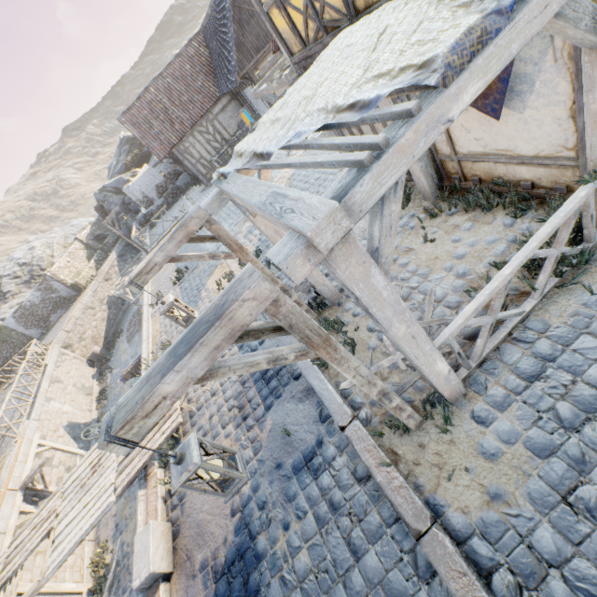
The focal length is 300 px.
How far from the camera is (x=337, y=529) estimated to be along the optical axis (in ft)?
11.7

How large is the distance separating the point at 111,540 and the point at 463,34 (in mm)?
15939

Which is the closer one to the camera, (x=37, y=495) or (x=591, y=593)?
(x=591, y=593)

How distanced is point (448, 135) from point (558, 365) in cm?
366

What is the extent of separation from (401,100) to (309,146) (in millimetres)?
3021

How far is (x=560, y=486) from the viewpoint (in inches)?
104

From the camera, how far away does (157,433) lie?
6.61 m

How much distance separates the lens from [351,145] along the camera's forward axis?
206 cm

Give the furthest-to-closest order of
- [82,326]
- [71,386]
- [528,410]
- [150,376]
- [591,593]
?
[82,326], [71,386], [528,410], [591,593], [150,376]

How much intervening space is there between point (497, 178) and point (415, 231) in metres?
1.44

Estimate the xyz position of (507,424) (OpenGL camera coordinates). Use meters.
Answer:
(2.19, -1.32, -3.12)

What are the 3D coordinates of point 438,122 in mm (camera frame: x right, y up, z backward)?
(875, 1096, -1861)

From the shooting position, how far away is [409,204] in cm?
612

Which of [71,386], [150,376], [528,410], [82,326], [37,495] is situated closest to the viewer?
[150,376]

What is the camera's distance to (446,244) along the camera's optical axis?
16.3 ft

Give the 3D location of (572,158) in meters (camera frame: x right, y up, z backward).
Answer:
(3.31, 1.70, -3.61)

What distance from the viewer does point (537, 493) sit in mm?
2711

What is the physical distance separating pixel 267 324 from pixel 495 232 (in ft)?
13.6

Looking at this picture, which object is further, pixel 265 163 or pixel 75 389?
pixel 75 389

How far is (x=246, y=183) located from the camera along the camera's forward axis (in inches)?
122

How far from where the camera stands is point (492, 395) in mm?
3350

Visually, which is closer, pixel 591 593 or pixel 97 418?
pixel 591 593

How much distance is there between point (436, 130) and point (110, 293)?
3155 cm
